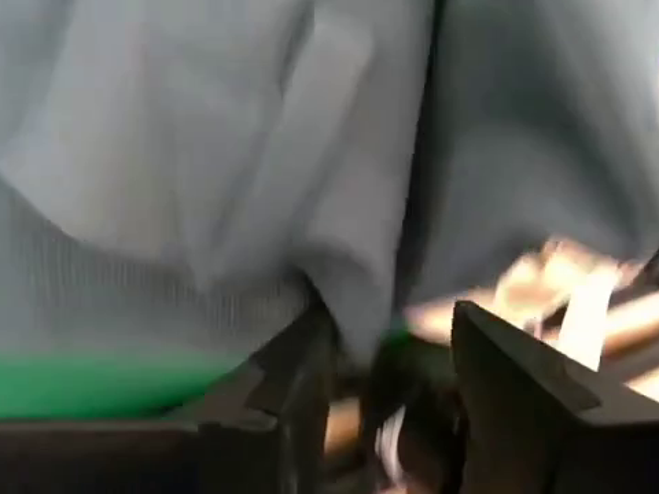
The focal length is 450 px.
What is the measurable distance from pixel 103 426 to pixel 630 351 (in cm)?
33.4

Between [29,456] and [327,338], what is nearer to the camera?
[29,456]

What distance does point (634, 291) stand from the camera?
0.916 ft

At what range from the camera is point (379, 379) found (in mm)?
209

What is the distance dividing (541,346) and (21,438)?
0.071 meters

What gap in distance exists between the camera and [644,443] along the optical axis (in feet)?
0.152

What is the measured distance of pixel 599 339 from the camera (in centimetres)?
25.0

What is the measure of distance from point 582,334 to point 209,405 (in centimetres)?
24.7

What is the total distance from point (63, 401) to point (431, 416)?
146mm

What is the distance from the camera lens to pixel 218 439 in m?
0.038

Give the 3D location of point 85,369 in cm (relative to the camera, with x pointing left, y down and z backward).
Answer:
(9.6, 4.9, -18.1)

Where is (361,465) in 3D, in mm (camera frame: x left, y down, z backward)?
(-16, 107, -216)

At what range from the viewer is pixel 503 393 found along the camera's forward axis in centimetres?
8.2

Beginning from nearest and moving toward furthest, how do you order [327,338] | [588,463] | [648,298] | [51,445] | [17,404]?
[51,445], [588,463], [327,338], [17,404], [648,298]

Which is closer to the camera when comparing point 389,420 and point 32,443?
point 32,443

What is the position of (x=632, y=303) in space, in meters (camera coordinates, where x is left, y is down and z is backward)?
(-0.200, 0.038, -0.279)

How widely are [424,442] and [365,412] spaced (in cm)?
4.3

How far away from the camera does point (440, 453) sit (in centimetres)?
16.6

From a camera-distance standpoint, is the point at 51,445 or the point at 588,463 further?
the point at 588,463

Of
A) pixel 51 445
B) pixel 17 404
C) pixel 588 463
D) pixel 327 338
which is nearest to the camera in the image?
pixel 51 445

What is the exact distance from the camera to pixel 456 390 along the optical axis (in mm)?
170

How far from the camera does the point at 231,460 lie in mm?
40
